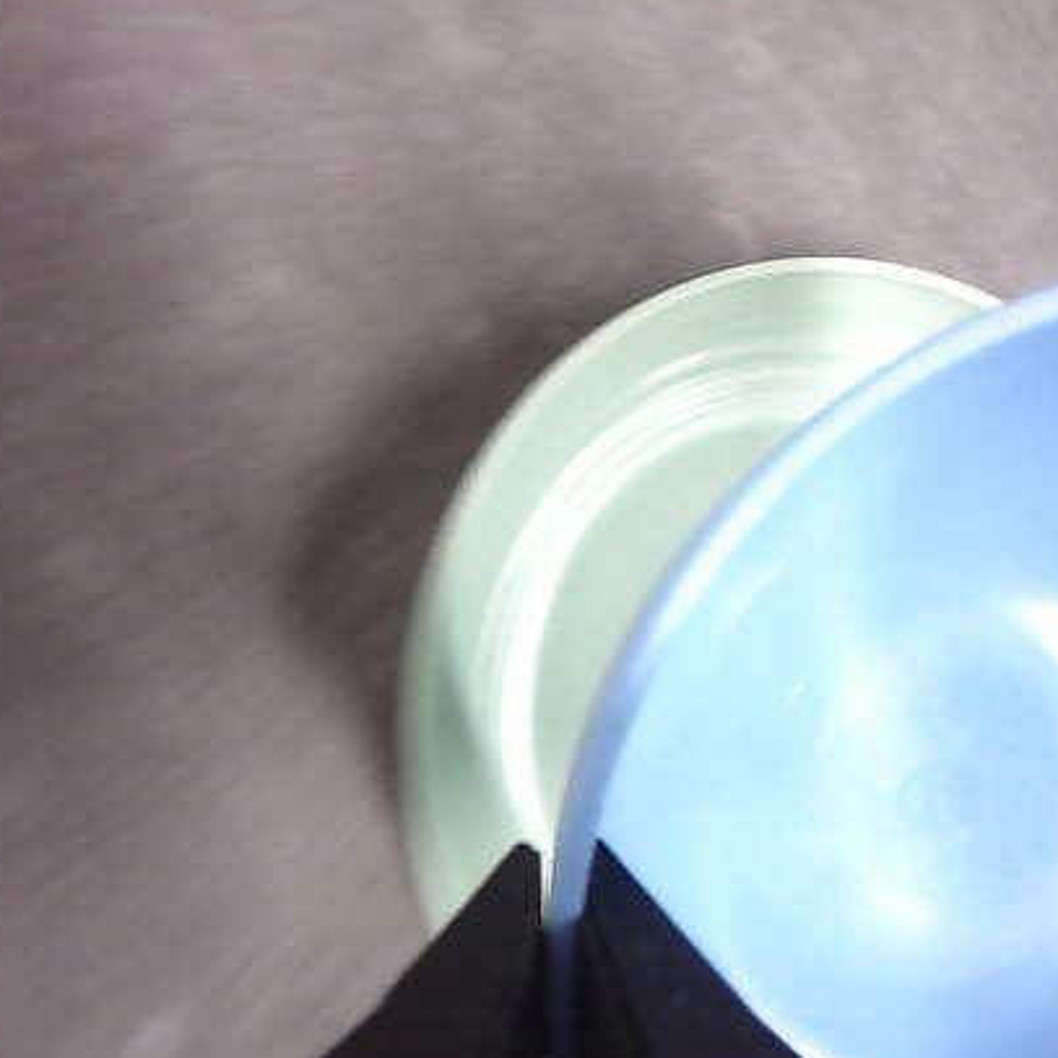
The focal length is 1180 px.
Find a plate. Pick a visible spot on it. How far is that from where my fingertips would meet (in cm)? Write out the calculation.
Where the fingertips would meet: pixel (572, 877), depth ≈ 12.3 cm
Plate: pixel (544, 578), depth ≈ 24.6 cm
Forward = object depth − fingertip depth = 24.6 − 12.3 = 12.3 cm
Right of the fingertips ≈ -0.5 cm
Down from the fingertips ≈ -3.3 cm
Straight-line distance = √(forward² + right² + down²) = √(12.3² + (-0.5)² + (-3.3)²) = 12.7 cm
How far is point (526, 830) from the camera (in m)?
0.24
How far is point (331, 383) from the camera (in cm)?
24.9
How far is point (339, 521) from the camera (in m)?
0.24
